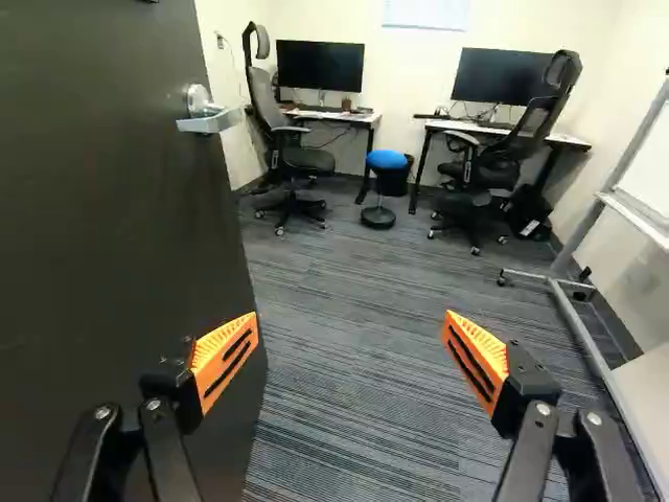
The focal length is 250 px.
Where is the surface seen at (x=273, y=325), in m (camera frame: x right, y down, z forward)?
(-0.364, 0.328, 1.291)

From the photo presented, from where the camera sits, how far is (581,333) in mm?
1222

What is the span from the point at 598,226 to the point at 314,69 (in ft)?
8.416

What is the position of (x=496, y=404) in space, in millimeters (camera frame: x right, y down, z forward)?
(74, 69, 119)

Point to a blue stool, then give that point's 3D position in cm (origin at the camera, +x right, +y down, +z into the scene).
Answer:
[387,159], at (31.5, -74.4, 180.3)

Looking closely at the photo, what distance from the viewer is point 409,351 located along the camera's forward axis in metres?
1.214

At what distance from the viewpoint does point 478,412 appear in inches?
39.64

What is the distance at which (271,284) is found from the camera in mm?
1526

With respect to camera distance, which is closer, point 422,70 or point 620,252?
point 620,252

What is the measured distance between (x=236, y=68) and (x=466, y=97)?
75.52 inches

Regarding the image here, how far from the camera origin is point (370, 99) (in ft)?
8.065

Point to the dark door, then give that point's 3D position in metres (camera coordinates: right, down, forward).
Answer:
(106,231), at (-0.312, -0.040, 0.324)

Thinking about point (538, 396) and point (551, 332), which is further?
point (551, 332)

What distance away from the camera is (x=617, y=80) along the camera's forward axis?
165.0 cm

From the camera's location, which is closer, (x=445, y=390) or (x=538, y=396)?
(x=538, y=396)

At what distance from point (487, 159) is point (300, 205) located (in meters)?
1.501

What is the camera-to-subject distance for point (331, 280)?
5.218ft

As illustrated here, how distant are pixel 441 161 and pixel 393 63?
1005mm

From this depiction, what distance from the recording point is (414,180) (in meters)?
2.792
